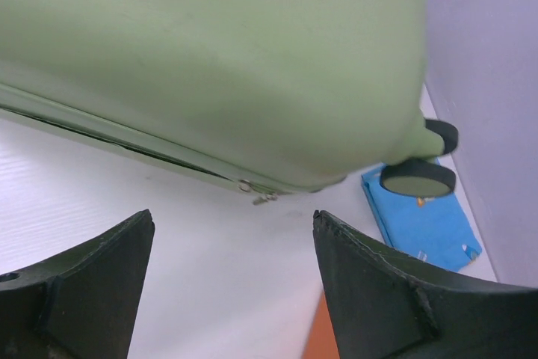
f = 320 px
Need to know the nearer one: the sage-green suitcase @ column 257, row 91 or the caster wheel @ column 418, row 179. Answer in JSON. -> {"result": "sage-green suitcase"}
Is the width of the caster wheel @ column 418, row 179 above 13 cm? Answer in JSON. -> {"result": false}
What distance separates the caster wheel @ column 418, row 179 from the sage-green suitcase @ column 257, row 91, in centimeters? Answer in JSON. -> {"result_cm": 14.8}
